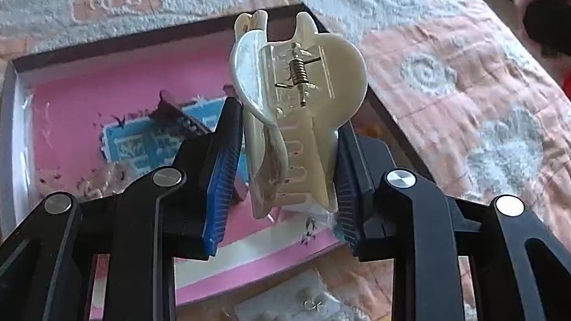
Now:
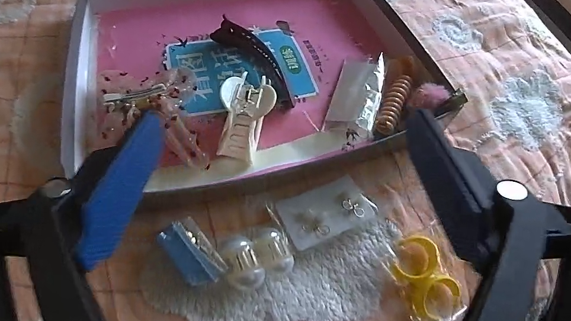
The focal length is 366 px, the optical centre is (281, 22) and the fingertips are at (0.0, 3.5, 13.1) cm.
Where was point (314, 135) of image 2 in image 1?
[269, 229]
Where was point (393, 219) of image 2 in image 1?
[360, 306]
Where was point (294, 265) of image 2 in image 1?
out of view
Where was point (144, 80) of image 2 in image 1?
[80, 181]
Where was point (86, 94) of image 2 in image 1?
[25, 192]
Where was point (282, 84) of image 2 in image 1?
[231, 169]
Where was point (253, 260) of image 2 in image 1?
out of view
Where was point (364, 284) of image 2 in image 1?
out of view
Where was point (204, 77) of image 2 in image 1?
[145, 168]
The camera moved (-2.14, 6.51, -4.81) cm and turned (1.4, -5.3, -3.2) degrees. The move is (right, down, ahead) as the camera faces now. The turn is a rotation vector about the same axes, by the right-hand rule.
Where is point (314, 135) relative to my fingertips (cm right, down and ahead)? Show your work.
Match in image 1: (269, 229)
Lens distortion: too large to triangulate
Depth ≈ 27.8 cm
Right of the camera ≈ 2.6 cm
Down from the camera ≈ 9.0 cm
Offset = (right, down, depth) - fingertips = (2.6, 9.0, 27.8) - (0.0, 3.5, 13.1) = (2.6, 5.5, 14.7) cm
Between the fingers? no
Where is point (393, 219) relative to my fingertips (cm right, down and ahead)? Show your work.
Match in image 1: (360, 306)
Lens distortion: too large to triangulate
Depth ≈ 23.8 cm
Right of the camera ≈ 8.4 cm
Down from the camera ≈ 14.9 cm
Offset = (right, down, depth) - fingertips = (8.4, 14.9, 23.8) - (0.0, 3.5, 13.1) = (8.4, 11.4, 10.7) cm
Between the fingers? no
